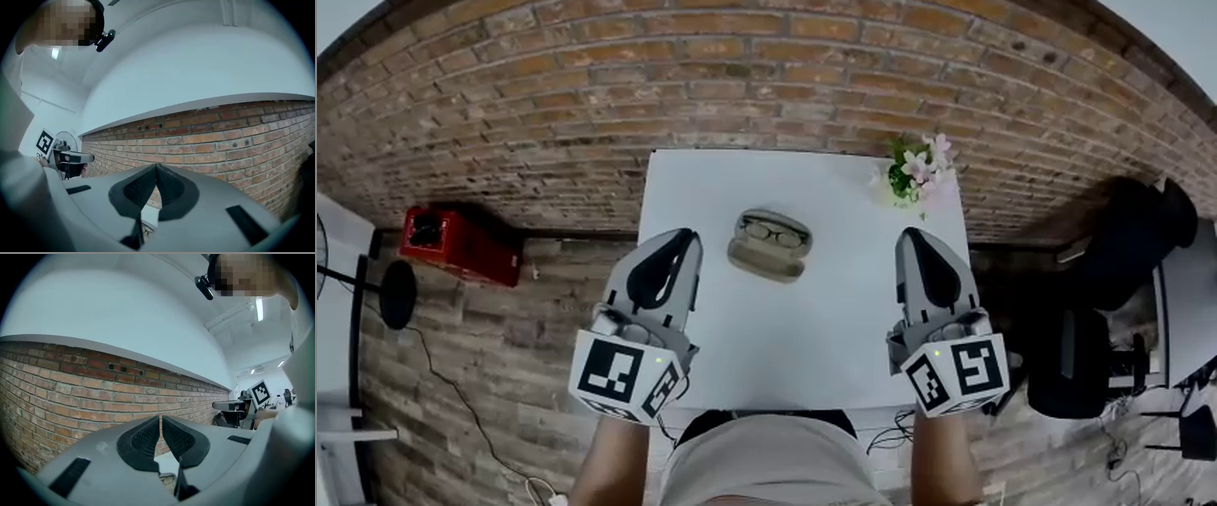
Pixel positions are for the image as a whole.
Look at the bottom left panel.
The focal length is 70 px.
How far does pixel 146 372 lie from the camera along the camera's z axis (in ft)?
1.681

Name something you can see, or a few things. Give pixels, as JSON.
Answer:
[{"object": "brick wall", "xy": [73, 386]}]

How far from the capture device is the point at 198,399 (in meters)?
0.790

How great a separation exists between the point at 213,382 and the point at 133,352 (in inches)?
40.86

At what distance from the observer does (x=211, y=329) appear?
134.5 cm

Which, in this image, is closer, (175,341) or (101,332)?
(101,332)

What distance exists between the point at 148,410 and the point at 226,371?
225.9cm

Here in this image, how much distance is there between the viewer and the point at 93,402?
1.006 ft

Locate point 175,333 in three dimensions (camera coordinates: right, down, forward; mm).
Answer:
(148, -397, 571)

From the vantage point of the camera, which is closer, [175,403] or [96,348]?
[96,348]

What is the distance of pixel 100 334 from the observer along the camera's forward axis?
0.261 m

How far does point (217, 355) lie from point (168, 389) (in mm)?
1466

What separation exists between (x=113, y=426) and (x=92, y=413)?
0.415ft

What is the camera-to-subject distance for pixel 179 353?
536 mm

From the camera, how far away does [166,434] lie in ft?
0.297

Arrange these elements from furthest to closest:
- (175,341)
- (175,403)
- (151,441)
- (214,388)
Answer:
(214,388) > (175,403) > (175,341) > (151,441)

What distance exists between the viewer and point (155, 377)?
21.48 inches

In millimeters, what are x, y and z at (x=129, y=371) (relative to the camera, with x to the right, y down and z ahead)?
(-183, -48, 448)
